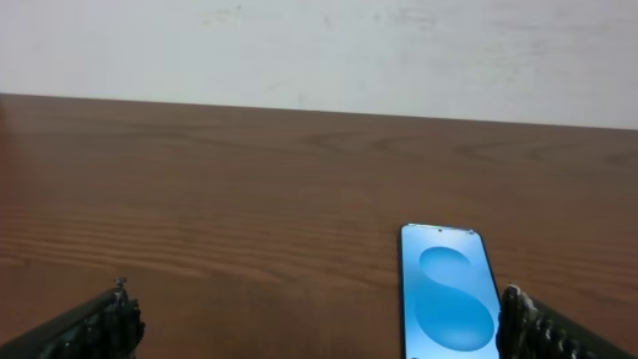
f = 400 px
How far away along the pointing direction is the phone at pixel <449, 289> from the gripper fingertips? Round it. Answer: About 7 in, forward only.
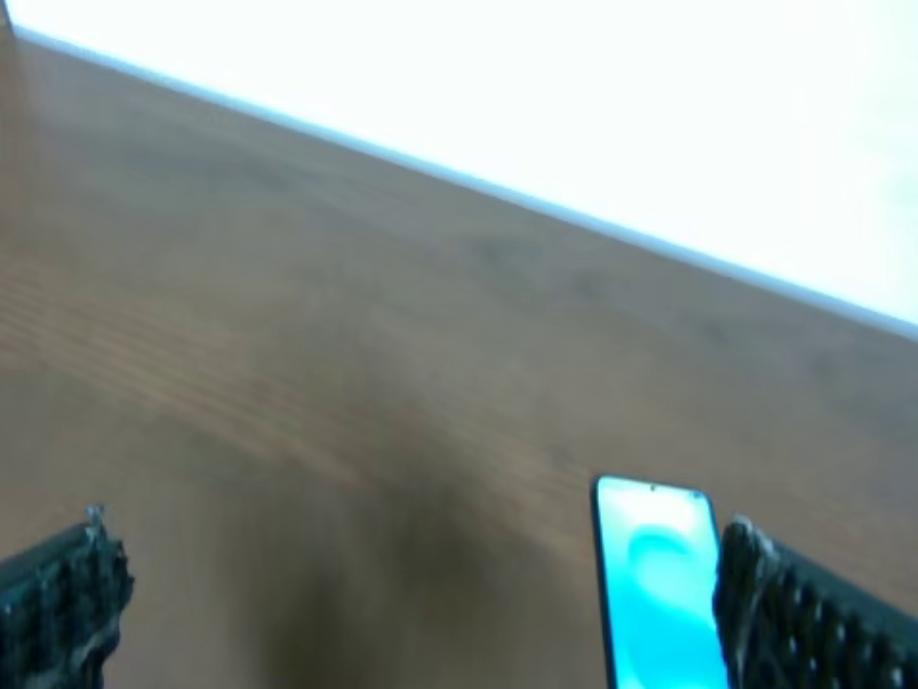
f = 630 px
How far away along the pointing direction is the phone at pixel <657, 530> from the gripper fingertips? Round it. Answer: About 8 in, forward only.
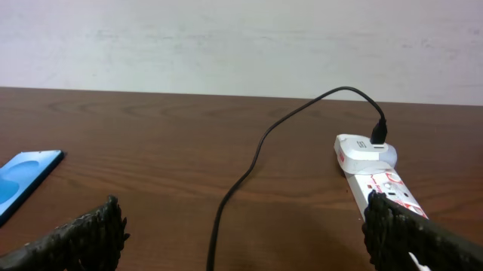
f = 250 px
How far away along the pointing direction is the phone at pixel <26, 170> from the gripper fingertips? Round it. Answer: About 9 in, forward only.
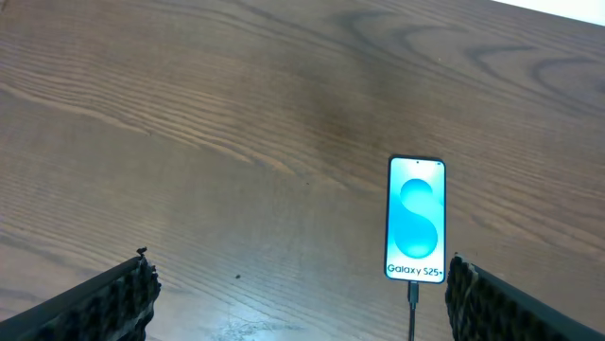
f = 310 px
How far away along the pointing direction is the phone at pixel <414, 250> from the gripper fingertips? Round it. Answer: About 9 in, forward only.
